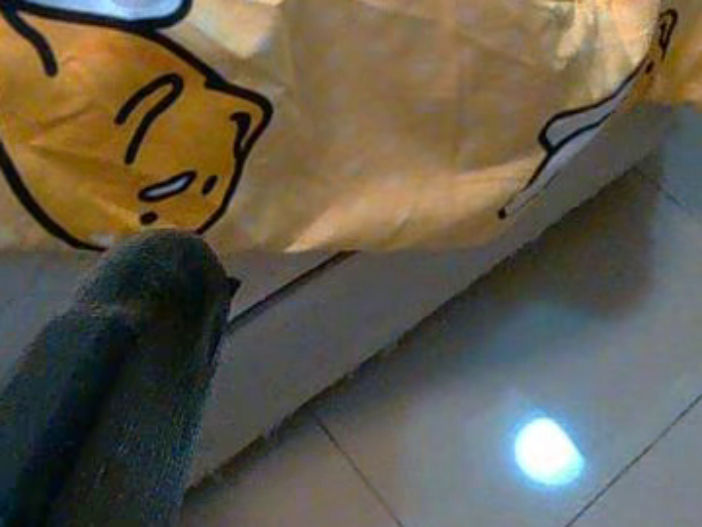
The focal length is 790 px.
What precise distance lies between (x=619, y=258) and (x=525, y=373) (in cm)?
18.5

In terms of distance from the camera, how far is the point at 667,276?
89.7 centimetres

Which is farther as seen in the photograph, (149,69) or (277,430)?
(277,430)

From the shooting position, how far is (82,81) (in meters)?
0.362

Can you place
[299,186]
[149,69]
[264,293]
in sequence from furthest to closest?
[264,293], [299,186], [149,69]

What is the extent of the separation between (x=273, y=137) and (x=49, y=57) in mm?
124

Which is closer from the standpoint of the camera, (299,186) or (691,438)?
(299,186)

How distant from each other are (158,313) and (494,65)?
388mm

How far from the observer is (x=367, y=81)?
44.4cm

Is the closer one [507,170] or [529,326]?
[507,170]

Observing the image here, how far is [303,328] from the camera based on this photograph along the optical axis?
671mm

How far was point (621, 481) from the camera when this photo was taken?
0.800 metres

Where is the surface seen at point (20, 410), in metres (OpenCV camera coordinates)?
(-0.026, 0.012, 0.067)

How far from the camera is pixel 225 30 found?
15.13 inches

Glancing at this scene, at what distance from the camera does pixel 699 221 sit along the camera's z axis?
931 millimetres

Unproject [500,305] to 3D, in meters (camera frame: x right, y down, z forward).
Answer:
(0.168, 0.047, 0.886)

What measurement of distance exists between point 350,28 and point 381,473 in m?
0.516

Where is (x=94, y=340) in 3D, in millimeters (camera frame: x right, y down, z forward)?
(-23, 7, 74)

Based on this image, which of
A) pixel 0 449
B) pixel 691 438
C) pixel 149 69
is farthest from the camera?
pixel 691 438

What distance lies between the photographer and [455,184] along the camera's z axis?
1.673ft

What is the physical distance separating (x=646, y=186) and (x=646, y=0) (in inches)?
19.81

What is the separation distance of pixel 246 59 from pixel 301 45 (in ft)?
0.105

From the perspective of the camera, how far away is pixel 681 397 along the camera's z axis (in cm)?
83.5
